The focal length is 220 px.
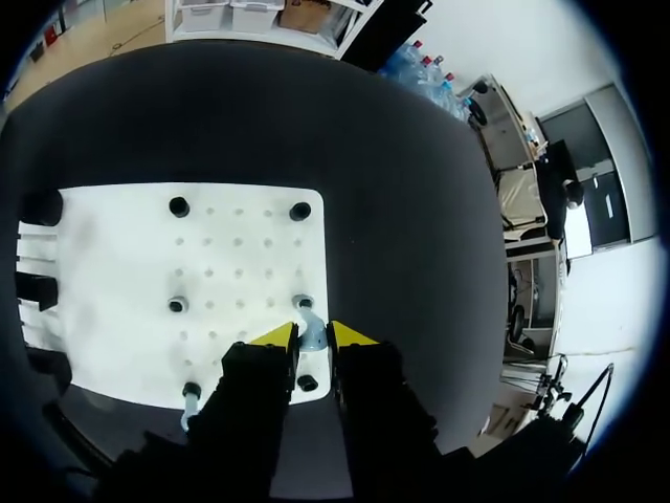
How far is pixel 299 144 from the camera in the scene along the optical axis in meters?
0.17

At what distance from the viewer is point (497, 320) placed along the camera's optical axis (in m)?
0.27

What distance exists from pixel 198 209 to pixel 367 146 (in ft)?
0.52

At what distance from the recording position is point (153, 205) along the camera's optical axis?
0.369ft

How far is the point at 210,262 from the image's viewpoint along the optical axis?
12.5 centimetres

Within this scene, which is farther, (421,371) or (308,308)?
(421,371)

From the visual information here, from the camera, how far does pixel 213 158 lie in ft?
0.45

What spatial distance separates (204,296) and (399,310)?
6.16 inches

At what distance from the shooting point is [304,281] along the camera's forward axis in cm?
14.8

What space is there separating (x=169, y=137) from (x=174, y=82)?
7.0 centimetres

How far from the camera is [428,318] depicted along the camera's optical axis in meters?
0.20

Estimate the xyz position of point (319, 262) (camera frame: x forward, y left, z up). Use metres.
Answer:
(0.154, 0.001, -0.012)

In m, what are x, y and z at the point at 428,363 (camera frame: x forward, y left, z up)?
(0.192, -0.114, -0.127)

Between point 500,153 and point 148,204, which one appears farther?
point 500,153

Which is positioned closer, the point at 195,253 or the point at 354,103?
the point at 195,253

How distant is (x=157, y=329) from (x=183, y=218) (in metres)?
0.07

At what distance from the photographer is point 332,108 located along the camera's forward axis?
0.18 m

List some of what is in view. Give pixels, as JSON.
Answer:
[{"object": "small pale earbud", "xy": [311, 326]}, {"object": "board", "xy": [127, 253]}]
